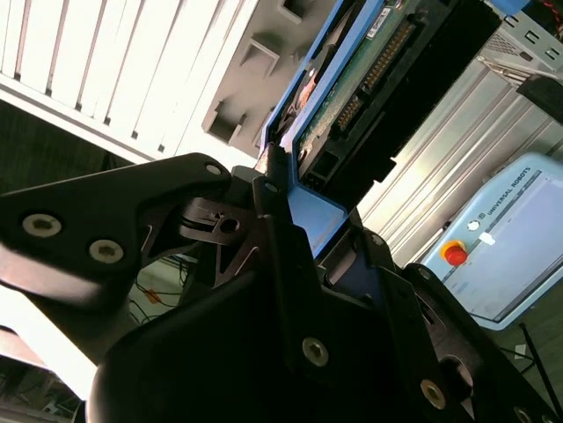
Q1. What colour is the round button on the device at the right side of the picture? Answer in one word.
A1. Red

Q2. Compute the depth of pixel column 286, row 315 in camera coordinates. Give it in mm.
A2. 71 mm

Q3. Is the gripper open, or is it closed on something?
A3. Closed on a blue part

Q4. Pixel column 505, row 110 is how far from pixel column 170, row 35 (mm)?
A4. 437 mm

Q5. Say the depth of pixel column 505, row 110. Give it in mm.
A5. 452 mm

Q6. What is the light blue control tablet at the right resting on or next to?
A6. The control tablet is next to the ridged silver metal surface.

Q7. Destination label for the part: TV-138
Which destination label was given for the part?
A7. The destination label given for the part is TV-138.

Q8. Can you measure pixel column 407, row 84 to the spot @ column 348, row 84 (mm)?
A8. 22 mm

